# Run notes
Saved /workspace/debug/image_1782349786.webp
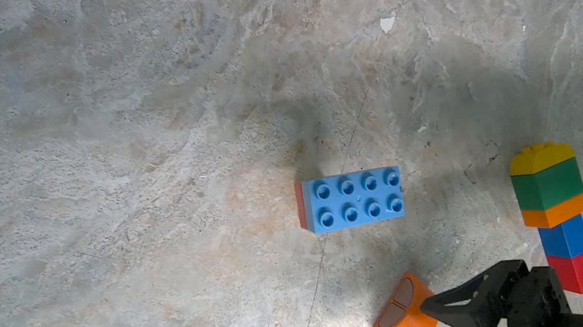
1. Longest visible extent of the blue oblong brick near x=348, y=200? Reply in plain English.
End to end, the blue oblong brick near x=348, y=200 spans about 6.6 centimetres.
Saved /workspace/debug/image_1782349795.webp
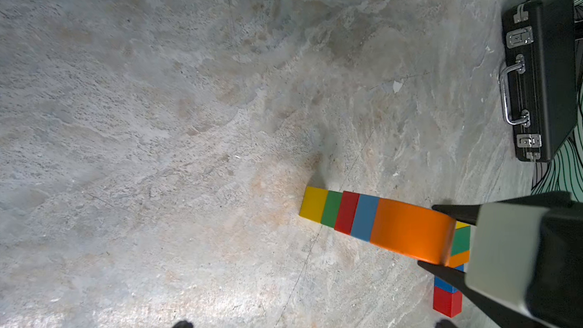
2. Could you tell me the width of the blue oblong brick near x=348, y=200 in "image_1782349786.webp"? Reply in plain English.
To fit around the blue oblong brick near x=348, y=200 in "image_1782349786.webp", the fingers should spread 3.1 centimetres.
